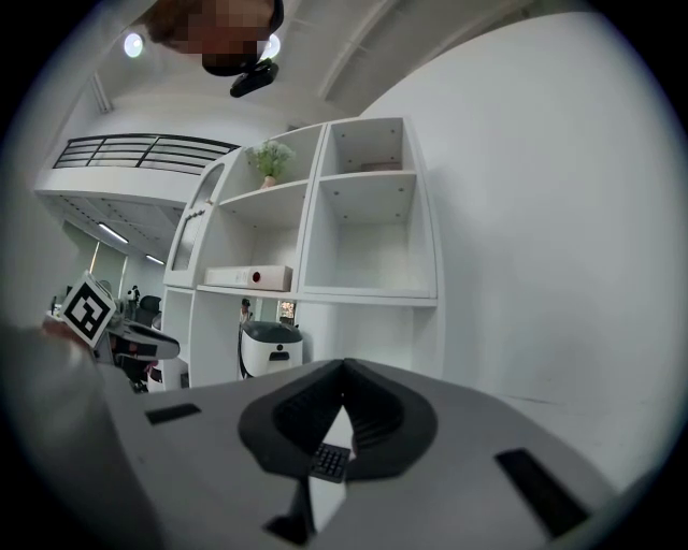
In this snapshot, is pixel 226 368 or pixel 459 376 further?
pixel 226 368

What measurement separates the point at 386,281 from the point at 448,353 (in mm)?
312

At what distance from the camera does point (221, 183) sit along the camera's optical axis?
50.2 cm

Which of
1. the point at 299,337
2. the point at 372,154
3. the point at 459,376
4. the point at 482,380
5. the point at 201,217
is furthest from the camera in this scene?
the point at 299,337

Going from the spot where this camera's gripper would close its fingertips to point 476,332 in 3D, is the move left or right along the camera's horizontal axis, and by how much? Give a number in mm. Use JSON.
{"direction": "right", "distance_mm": 374}

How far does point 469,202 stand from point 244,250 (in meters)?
0.892

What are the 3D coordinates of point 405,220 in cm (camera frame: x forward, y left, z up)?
(55.4, -22.2, 20.2)

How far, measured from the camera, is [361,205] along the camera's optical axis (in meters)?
0.499

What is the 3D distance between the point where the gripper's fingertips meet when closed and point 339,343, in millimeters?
985

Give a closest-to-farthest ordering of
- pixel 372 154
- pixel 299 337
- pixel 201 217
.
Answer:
pixel 201 217
pixel 372 154
pixel 299 337

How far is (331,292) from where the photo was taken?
0.324m

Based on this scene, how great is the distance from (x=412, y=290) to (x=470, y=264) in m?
0.289

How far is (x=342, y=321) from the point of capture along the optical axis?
1022mm

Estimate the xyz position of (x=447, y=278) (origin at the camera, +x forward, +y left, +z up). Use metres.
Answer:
(0.484, -0.339, -0.009)

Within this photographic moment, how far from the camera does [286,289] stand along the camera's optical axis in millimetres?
351

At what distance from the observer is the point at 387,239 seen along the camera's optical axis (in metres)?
0.581

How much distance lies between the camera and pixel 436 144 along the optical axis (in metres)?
0.570

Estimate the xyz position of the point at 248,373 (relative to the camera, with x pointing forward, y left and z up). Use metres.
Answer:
(1.032, 0.739, -0.749)

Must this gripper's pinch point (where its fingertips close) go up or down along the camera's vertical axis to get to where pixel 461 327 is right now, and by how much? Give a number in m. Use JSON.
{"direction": "down", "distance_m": 0.099}

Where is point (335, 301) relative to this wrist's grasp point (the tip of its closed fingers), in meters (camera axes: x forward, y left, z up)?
(0.212, 0.011, 0.003)

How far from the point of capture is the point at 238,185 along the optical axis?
56.7cm

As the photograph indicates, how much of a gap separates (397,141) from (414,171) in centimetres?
30.5

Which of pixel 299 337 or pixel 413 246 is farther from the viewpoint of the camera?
pixel 299 337

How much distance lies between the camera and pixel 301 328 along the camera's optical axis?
71.18 inches

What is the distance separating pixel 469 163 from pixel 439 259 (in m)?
0.477

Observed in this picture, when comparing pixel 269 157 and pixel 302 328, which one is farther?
pixel 302 328

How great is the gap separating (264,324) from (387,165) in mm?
1397
